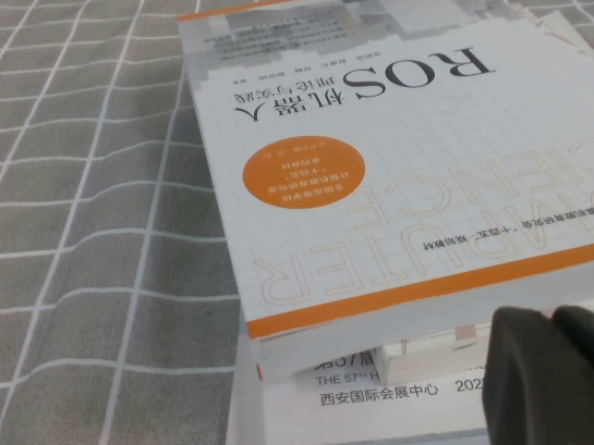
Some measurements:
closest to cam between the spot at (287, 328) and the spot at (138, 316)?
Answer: The spot at (287, 328)
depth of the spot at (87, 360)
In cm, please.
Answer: 26.5 cm
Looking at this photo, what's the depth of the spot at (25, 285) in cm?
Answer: 30.9 cm
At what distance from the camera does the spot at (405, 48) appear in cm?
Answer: 33.9 cm
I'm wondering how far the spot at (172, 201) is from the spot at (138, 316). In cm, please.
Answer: 7.6 cm
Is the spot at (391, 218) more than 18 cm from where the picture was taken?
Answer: Yes
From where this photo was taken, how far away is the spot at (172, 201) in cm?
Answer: 33.8 cm
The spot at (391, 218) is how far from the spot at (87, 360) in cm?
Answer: 13.4 cm
